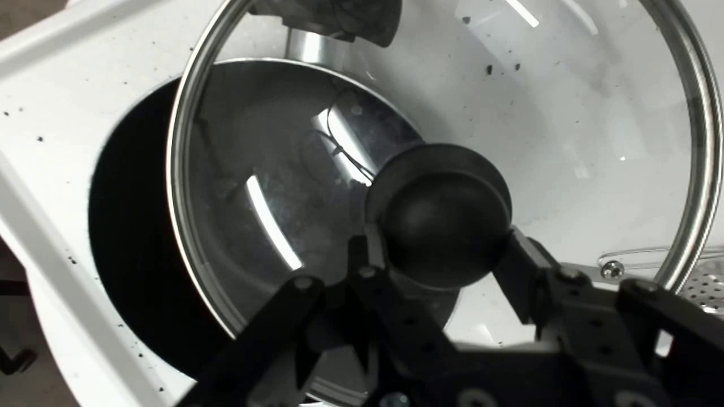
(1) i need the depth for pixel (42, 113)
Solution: It's about 34.7 centimeters away.
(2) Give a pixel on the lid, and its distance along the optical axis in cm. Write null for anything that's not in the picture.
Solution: (571, 146), 34.3 centimeters
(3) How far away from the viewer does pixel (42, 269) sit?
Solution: Estimated at 38.3 centimeters.
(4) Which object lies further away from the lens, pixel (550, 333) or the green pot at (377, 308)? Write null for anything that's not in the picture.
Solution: null
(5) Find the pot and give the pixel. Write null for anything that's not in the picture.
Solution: (135, 237)
